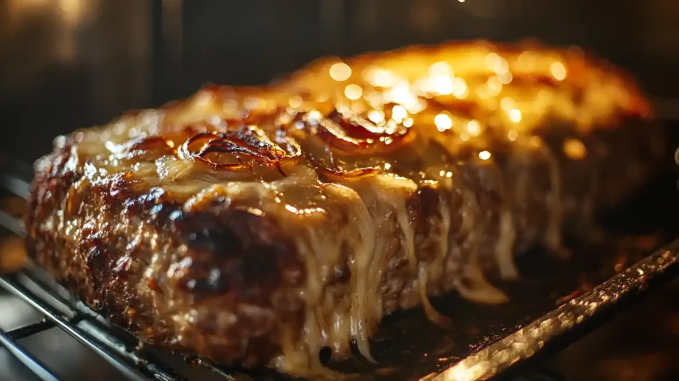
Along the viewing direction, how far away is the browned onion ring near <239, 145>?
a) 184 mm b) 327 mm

b

